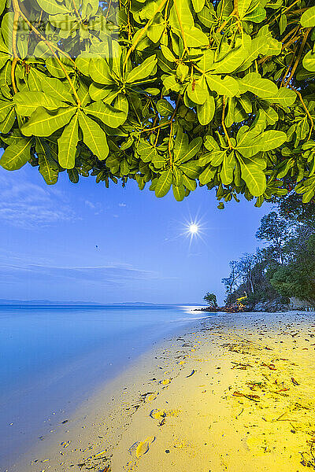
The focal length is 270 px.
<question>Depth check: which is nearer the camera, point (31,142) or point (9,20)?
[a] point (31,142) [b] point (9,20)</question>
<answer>[b]</answer>
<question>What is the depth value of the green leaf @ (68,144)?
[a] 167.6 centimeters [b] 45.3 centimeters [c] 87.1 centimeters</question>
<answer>[c]</answer>
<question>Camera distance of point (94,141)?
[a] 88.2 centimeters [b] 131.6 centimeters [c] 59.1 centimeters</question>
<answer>[a]</answer>
